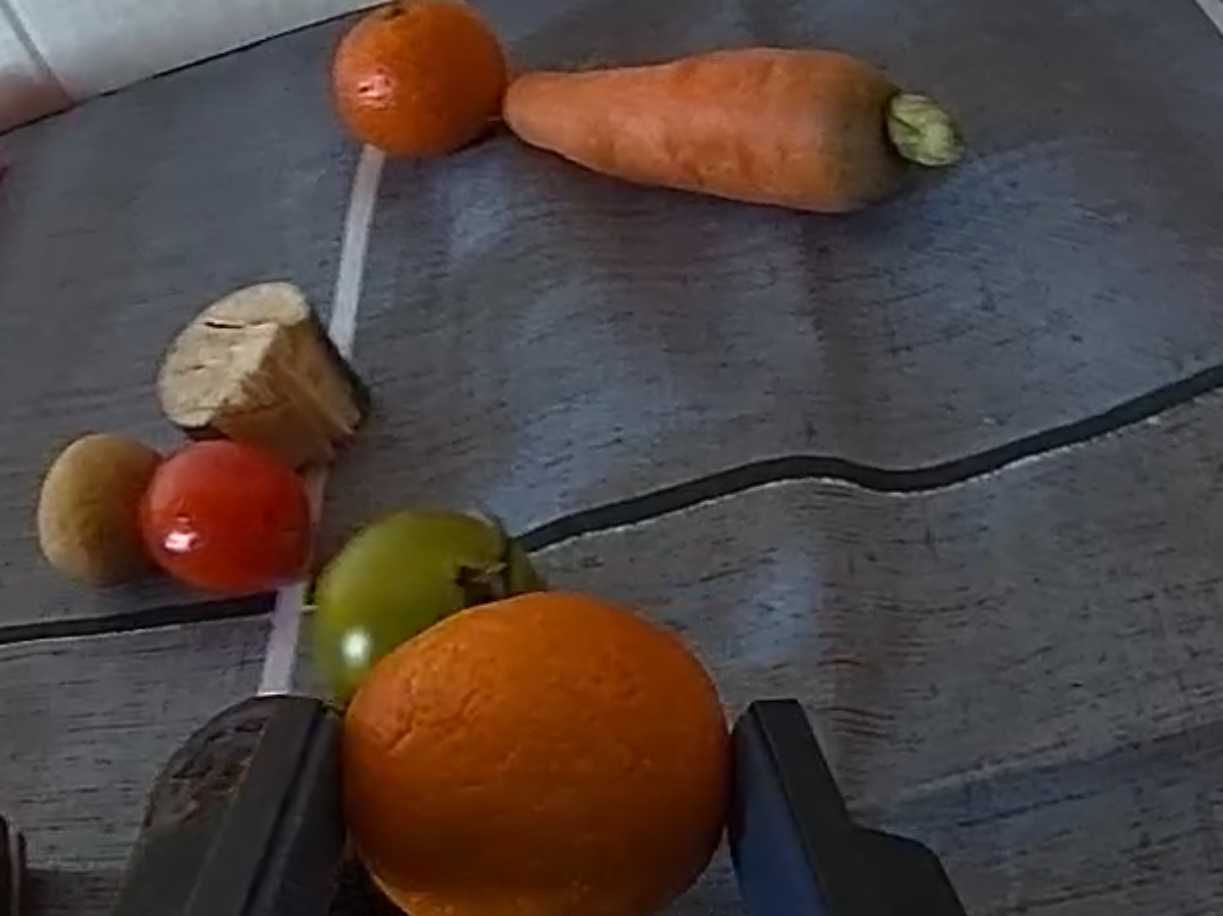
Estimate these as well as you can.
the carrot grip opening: 1 inch.
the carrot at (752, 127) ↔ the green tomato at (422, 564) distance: 4 inches.
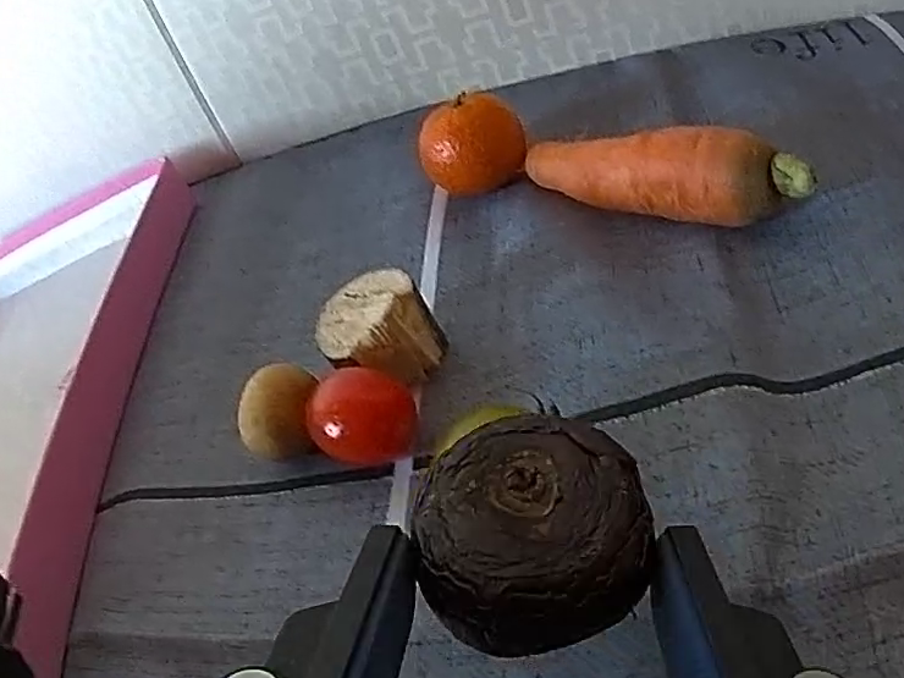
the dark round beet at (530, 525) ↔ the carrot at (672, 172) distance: 5 inches.
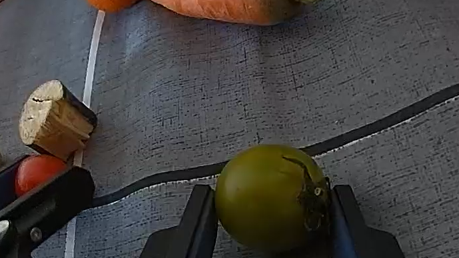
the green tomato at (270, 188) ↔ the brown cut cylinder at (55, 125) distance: 4 inches.
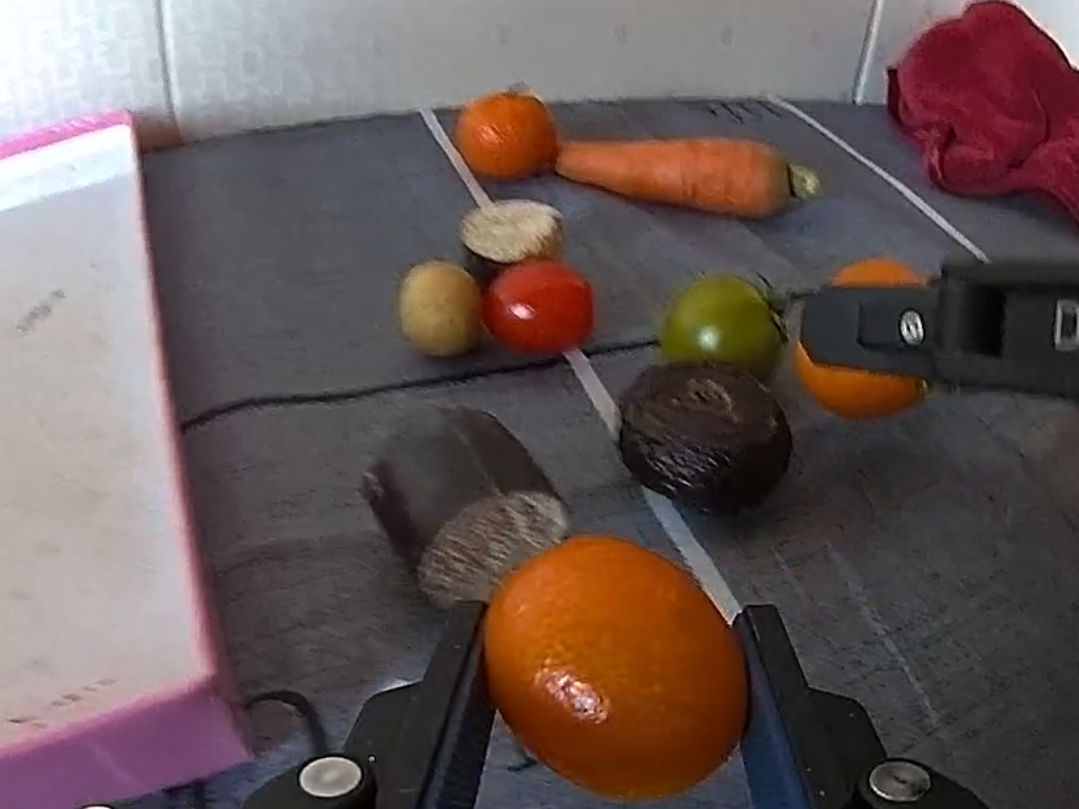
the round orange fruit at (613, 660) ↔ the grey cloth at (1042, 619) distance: 5 inches.
